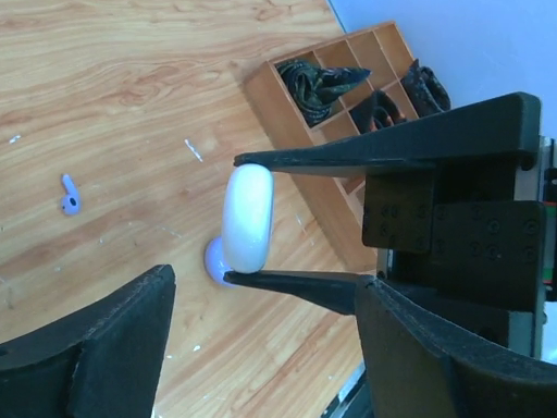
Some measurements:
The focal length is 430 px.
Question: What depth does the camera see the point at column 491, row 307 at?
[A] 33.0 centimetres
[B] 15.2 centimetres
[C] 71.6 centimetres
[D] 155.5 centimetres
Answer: B

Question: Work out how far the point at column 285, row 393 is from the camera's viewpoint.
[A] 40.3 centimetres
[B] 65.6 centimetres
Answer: A

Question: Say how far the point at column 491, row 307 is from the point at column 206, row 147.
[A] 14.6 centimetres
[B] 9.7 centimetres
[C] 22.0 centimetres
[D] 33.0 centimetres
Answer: D

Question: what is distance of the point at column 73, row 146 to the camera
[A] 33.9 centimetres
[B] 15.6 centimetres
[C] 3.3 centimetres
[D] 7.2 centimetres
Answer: A

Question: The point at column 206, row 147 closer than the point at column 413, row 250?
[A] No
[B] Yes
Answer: A

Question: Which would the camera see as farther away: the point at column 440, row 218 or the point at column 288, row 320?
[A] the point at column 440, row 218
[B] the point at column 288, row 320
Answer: B

